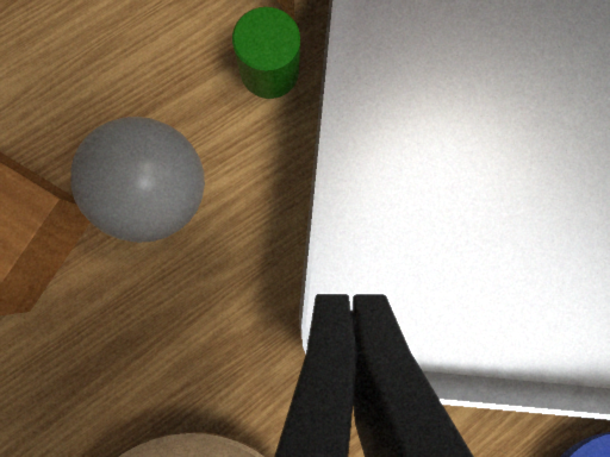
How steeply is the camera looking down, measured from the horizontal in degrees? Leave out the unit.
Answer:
83
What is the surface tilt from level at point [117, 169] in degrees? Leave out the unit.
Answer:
6
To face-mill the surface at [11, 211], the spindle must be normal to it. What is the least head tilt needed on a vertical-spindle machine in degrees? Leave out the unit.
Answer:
0
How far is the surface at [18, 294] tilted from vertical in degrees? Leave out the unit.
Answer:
0
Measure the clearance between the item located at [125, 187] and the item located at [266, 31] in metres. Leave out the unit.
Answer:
0.04
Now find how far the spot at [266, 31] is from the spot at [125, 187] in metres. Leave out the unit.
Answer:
0.09
